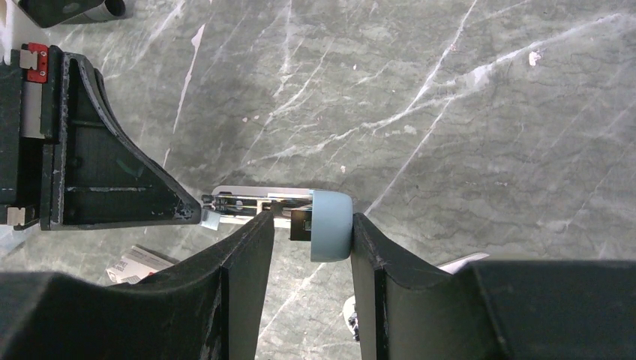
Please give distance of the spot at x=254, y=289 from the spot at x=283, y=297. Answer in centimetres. 15.2 centimetres
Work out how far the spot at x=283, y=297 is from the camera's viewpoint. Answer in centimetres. 25.0 centimetres
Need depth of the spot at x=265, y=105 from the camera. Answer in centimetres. 26.3 centimetres
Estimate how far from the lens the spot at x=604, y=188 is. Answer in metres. 0.188 metres
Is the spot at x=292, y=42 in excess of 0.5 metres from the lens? Nope
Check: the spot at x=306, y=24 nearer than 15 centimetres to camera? Nope
